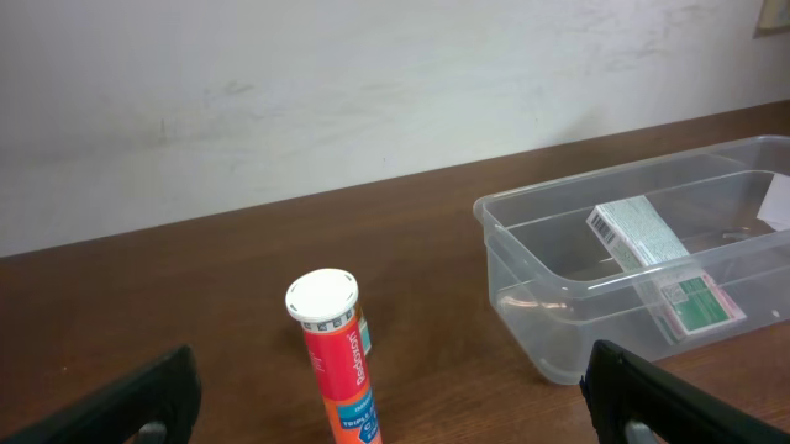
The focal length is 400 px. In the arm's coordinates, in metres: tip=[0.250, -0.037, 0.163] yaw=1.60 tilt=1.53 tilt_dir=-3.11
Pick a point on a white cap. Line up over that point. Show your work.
White cap: at (322, 294)
Spot straight below the gripper: below the picture
Error right in the picture: about -0.036 m
Error up in the picture: about 0.078 m
Picture right, in the arm's axes = (cos(yaw), sin(yaw)) = (cos(1.60), sin(1.60)) = (-0.029, 1.000)
Picture up, in the arm's axes = (-sin(yaw), cos(yaw)) = (-1.000, -0.029)
Move = error right * picture right + error up * picture up = -0.036 * (-0.029, 1.000) + 0.078 * (-1.000, -0.029) = (-0.077, -0.038) m
Goal = tip + move = (0.250, -0.037) + (-0.077, -0.038) = (0.173, -0.075) m
Distance to move = sqrt((-0.077)^2 + (-0.038)^2) = 0.086 m
Lined up already (within 0.02 m)? 0.086 >= 0.02, so no
